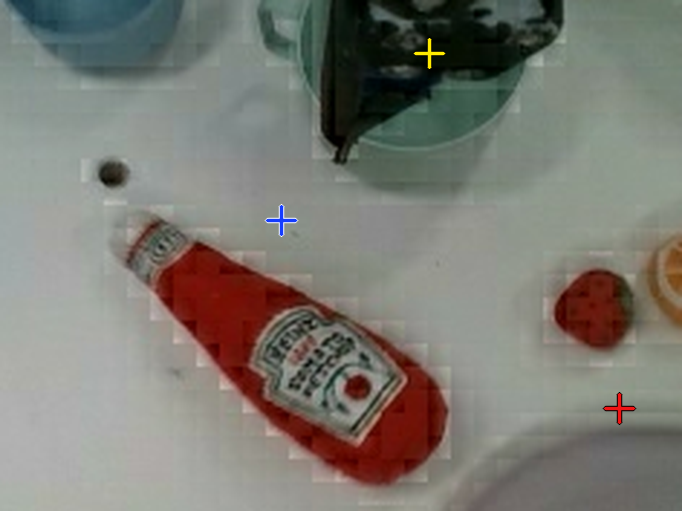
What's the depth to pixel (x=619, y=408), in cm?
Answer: 50.3
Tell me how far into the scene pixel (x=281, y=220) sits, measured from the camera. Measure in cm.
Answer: 50.3
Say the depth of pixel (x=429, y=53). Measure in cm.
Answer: 11.9
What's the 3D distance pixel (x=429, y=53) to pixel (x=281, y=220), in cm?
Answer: 38.7
